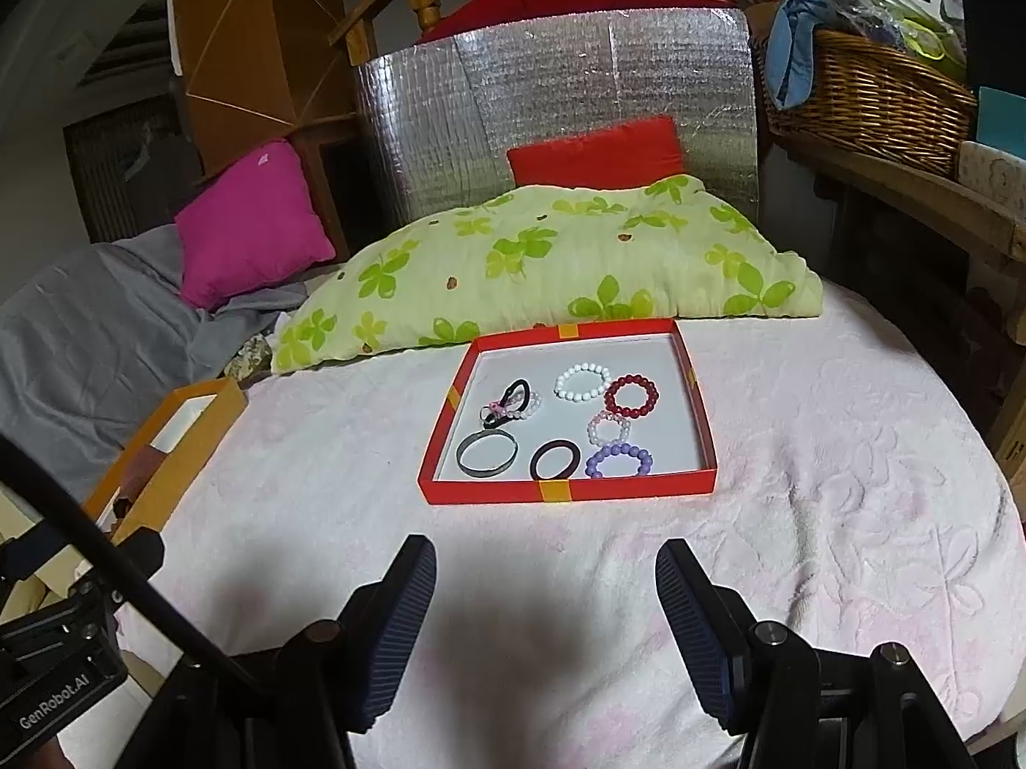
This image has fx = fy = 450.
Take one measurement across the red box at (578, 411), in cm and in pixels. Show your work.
Actual span ≈ 28.2 cm
Opposite edges: (438, 419), (703, 405)
Span in pixels = √((703 − 438)² + (419 − 405)²) = 265 px
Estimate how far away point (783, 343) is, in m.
0.53
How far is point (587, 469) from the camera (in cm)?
40.8
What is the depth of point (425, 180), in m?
1.07
